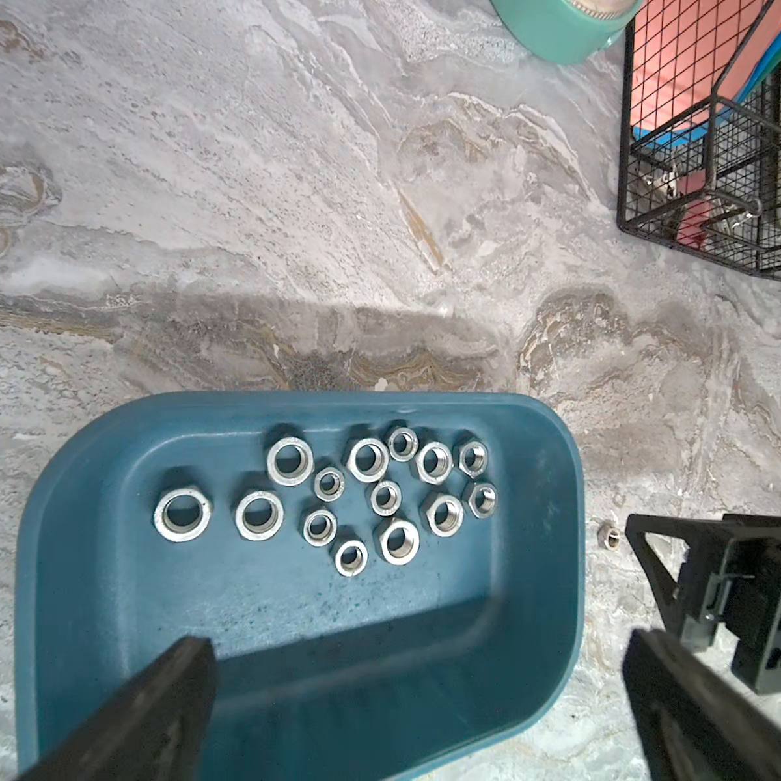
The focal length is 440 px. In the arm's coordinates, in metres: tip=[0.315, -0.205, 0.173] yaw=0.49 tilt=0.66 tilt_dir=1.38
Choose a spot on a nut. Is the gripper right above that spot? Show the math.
Nut: at (174, 530)
Where the gripper would land: (292, 507)
Error right in the picture: about -0.055 m
Error up in the picture: about -0.003 m
Picture right, in the arm's axes = (cos(yaw), sin(yaw)) = (cos(0.49), sin(0.49)) = (0.882, 0.471)
Picture up, in the arm's axes = (-sin(yaw), cos(yaw)) = (-0.471, 0.882)
Move = error right * picture right + error up * picture up = -0.055 * (0.882, 0.471) + (-0.003) * (-0.471, 0.882) = (-0.047, -0.029) m
Goal = tip + move = (0.315, -0.205) + (-0.047, -0.029) = (0.268, -0.234) m
Distance to move = sqrt((-0.047)^2 + (-0.029)^2) = 0.055 m
Lined up (within 0.02 m)? 0.055 >= 0.02, so no
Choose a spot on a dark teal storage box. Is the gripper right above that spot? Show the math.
Dark teal storage box: at (382, 671)
Where the gripper would land: (292, 507)
Error right in the picture: about 0.050 m
Error up in the picture: about -0.090 m
Picture right, in the arm's axes = (cos(yaw), sin(yaw)) = (cos(0.49), sin(0.49)) = (0.882, 0.471)
Picture up, in the arm's axes = (-sin(yaw), cos(yaw)) = (-0.471, 0.882)
Move = error right * picture right + error up * picture up = 0.050 * (0.882, 0.471) + (-0.090) * (-0.471, 0.882) = (0.086, -0.056) m
Goal = tip + move = (0.315, -0.205) + (0.086, -0.056) = (0.401, -0.261) m
Distance to move = sqrt(0.086^2 + (-0.056)^2) = 0.103 m
Lined up (within 0.02 m)? 0.103 >= 0.02, so no
